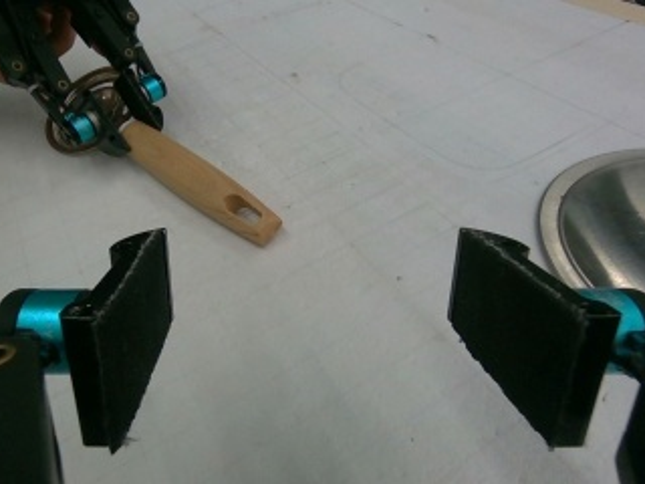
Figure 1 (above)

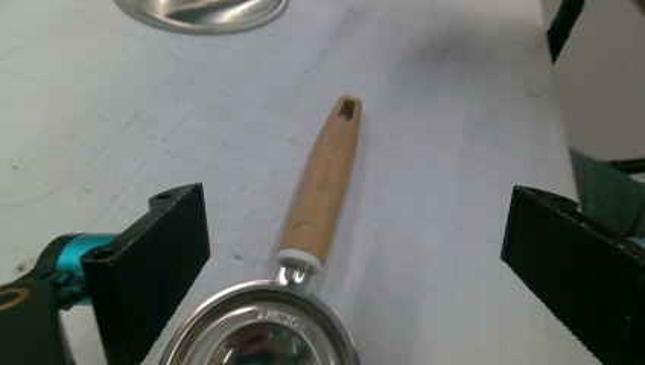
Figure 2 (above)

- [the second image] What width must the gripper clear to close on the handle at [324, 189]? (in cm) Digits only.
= 2.4
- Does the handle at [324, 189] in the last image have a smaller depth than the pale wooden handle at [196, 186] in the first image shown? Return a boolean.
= True
